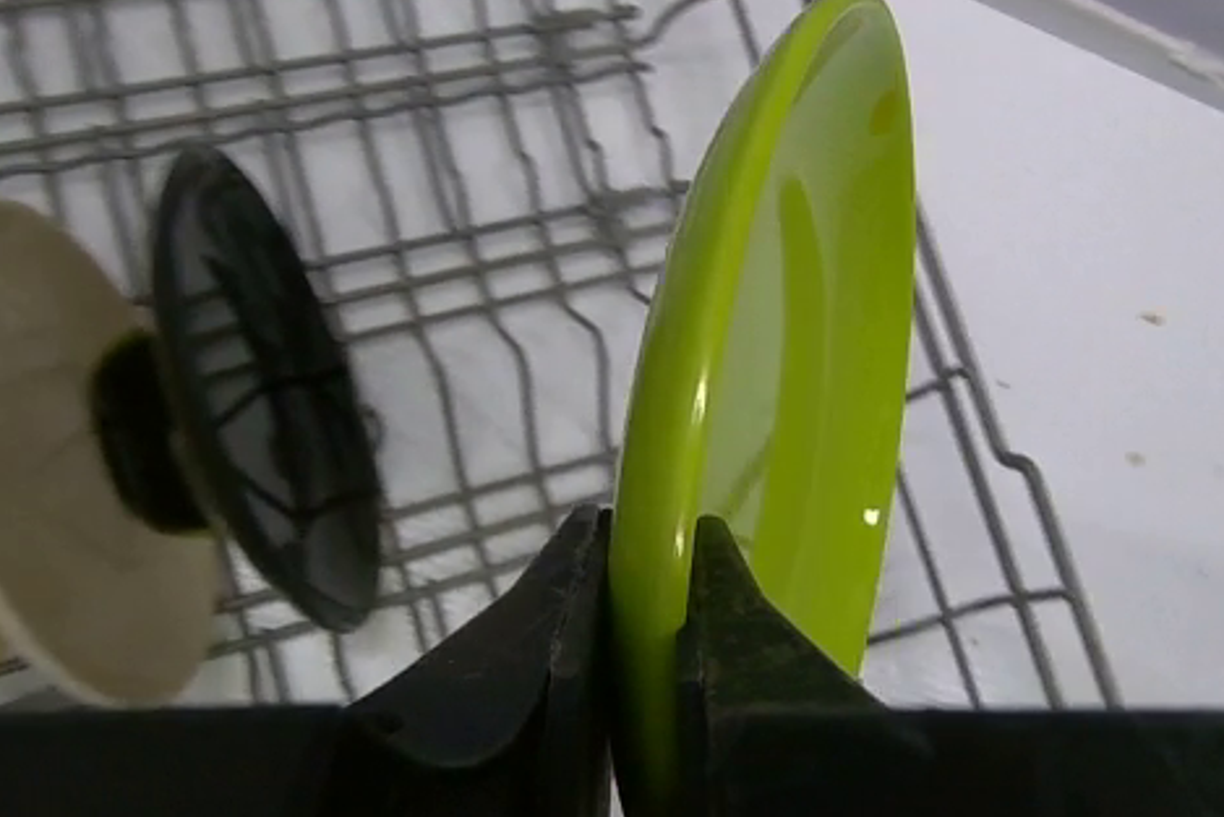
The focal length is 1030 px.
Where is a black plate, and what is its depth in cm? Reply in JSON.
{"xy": [259, 377], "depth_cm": 28.9}
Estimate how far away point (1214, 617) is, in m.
0.45
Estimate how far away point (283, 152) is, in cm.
40.0
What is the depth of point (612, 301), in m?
0.42
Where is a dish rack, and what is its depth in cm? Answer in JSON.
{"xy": [468, 24], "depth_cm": 43.0}
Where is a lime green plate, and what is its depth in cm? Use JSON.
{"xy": [771, 382], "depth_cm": 20.7}
